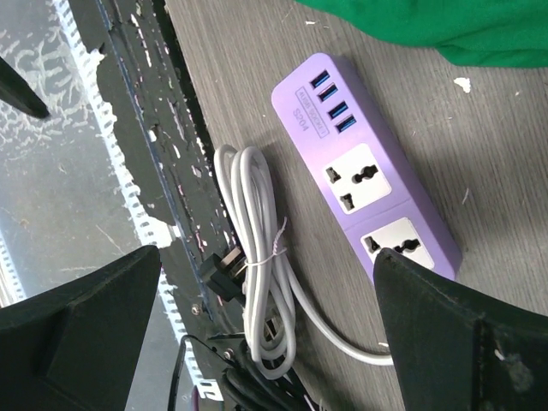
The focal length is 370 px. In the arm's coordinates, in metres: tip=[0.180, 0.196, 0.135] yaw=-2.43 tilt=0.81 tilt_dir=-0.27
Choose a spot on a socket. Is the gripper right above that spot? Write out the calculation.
Socket: pixel (327, 110)
Where the gripper would land: (344, 208)
Gap right in the picture ≈ -0.012 m
Gap up in the picture ≈ 0.059 m
Picture right, in the arm's axes = (cos(yaw), sin(yaw)) = (cos(-2.43), sin(-2.43)) = (-0.757, -0.653)
Picture up, in the arm's axes = (-sin(yaw), cos(yaw)) = (0.653, -0.757)
Move = gap right × picture right + gap up × picture up = -0.012 × (-0.757, -0.653) + 0.059 × (0.653, -0.757) = (0.048, -0.037) m
Target = tip + move = (0.180, 0.196) + (0.048, -0.037) = (0.228, 0.159) m
Distance to move = √(0.048² + (-0.037)²) = 0.061 m
Lined up (within 0.02 m)? 0.061 ≥ 0.02, so no
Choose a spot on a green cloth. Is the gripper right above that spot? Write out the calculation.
Green cloth: pixel (503, 33)
Where the gripper would land: (344, 208)
Gap right in the picture ≈ 0.075 m
Gap up in the picture ≈ 0.093 m
Picture right, in the arm's axes = (cos(yaw), sin(yaw)) = (cos(-2.43), sin(-2.43)) = (-0.757, -0.653)
Picture up, in the arm's axes = (-sin(yaw), cos(yaw)) = (0.653, -0.757)
Move = gap right × picture right + gap up × picture up = 0.075 × (-0.757, -0.653) + 0.093 × (0.653, -0.757) = (0.004, -0.119) m
Target = tip + move = (0.180, 0.196) + (0.004, -0.119) = (0.184, 0.077) m
Distance to move = √(0.004² + (-0.119)²) = 0.119 m
Lined up (within 0.02 m)? 0.119 ≥ 0.02, so no
